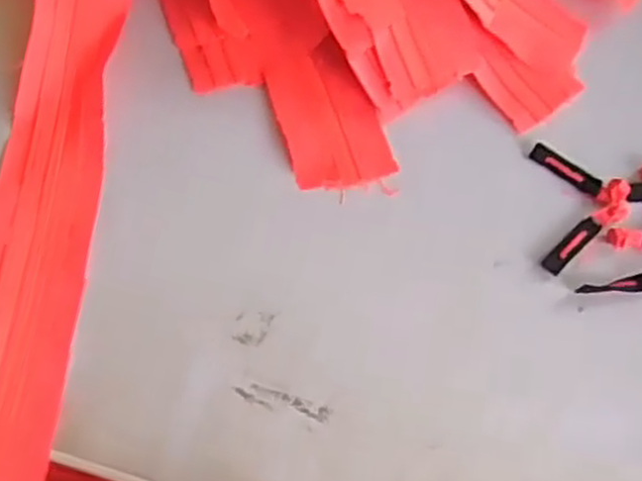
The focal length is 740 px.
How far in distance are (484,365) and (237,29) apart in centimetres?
26.6

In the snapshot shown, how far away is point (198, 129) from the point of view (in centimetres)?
46.9

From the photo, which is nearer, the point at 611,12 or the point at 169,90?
the point at 169,90

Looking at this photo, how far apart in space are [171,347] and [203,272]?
50 mm

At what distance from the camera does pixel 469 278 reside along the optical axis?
17.53 inches

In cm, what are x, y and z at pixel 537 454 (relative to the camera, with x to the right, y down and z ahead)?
(11.3, 11.2, 40.2)

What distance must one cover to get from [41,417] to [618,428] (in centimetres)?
30.5

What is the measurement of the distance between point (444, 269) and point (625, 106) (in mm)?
184

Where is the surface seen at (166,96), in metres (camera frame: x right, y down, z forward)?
(-0.100, -0.094, 0.474)

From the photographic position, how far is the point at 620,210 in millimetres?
471

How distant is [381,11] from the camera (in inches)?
18.72

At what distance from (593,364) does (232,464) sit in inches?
8.07

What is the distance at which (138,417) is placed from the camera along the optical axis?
38.7 centimetres

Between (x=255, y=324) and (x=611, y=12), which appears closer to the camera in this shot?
(x=255, y=324)

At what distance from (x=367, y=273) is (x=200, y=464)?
144 millimetres

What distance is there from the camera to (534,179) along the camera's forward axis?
477 millimetres

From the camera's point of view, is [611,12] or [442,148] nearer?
[442,148]

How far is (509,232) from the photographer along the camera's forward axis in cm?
46.1

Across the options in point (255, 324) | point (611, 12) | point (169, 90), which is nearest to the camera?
point (255, 324)

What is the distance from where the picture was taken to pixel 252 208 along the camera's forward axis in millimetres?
452

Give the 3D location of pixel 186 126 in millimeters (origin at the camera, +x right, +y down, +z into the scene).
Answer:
(-86, -74, 469)

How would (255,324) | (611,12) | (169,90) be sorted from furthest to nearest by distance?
(611,12)
(169,90)
(255,324)

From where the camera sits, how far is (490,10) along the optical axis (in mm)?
495
